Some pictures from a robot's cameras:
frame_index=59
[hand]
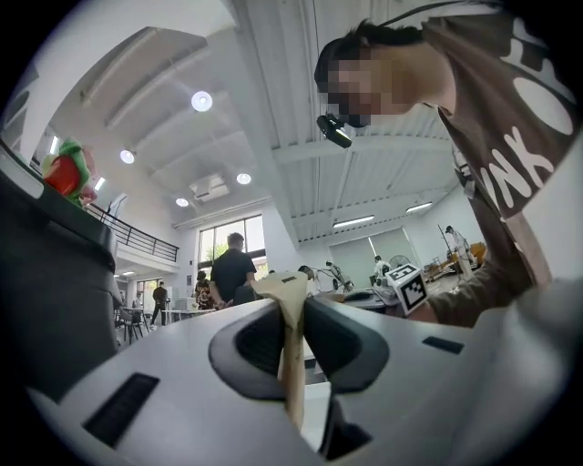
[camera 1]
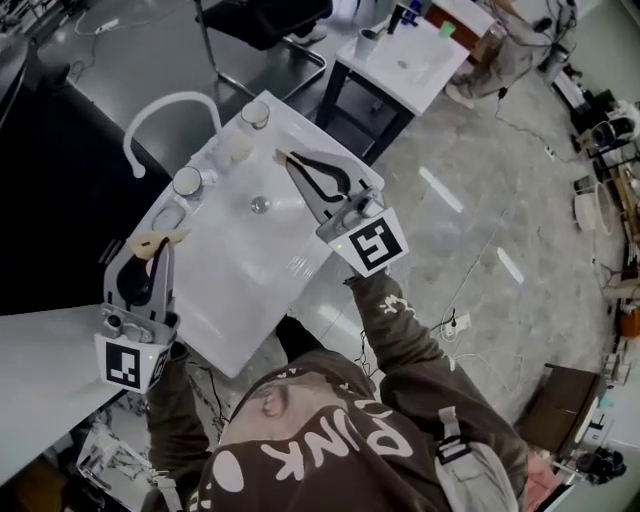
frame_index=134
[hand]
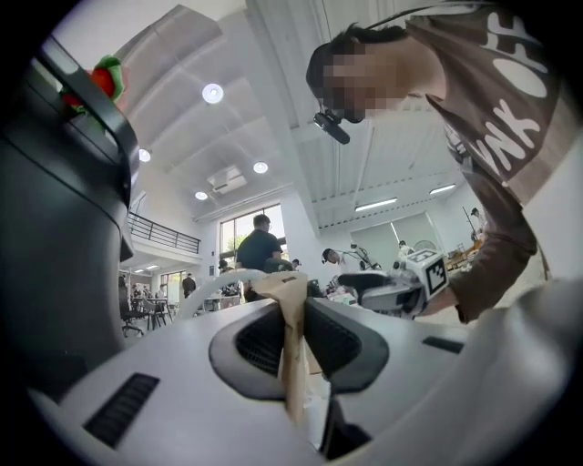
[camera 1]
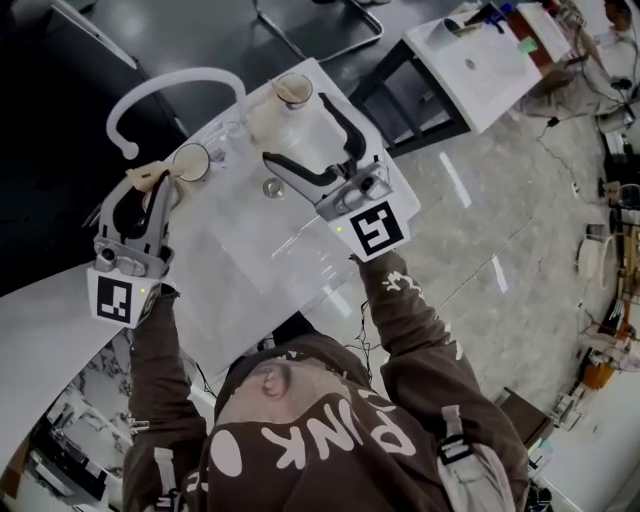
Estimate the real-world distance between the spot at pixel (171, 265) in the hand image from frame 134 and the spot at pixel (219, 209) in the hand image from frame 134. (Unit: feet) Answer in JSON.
{"value_ft": 13.2}
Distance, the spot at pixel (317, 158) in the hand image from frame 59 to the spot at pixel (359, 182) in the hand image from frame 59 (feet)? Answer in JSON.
{"value_ft": 3.9}
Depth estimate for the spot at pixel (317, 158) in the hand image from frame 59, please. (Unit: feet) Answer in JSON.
{"value_ft": 6.3}
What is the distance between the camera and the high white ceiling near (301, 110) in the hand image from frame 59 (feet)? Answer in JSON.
{"value_ft": 4.0}
